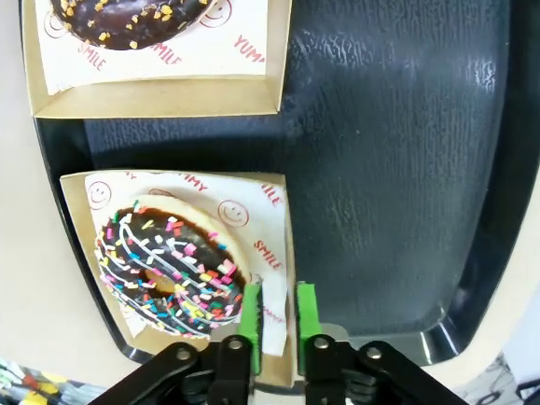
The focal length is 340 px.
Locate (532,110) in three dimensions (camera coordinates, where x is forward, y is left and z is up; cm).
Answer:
(14.5, -14.7, 5.3)

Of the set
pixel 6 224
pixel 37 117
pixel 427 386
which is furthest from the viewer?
pixel 6 224

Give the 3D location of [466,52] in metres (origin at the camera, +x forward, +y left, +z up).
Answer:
(0.149, -0.106, 0.082)

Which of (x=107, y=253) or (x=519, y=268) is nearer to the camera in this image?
(x=107, y=253)

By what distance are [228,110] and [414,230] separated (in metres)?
0.139

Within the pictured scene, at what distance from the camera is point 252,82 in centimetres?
15.6

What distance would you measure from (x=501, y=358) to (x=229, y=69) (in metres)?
2.314

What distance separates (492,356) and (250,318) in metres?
0.320

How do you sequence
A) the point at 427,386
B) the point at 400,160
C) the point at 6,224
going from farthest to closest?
1. the point at 6,224
2. the point at 400,160
3. the point at 427,386

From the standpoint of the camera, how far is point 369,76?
0.527 feet

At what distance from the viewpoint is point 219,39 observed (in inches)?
5.92

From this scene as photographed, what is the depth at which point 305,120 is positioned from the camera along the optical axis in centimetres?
17.3

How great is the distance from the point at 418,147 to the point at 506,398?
2987mm

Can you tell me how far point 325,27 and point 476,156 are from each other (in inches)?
4.60

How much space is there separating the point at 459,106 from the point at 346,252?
11.4cm

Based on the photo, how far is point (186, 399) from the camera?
89 mm

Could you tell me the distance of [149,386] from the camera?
0.079 metres

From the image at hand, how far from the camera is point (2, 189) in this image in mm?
205

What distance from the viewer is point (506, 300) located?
0.241 m

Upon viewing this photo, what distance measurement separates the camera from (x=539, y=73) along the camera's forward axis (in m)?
0.134

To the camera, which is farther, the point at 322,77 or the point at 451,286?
the point at 451,286

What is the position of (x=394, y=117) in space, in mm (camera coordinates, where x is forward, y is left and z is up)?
(170, -66, 46)
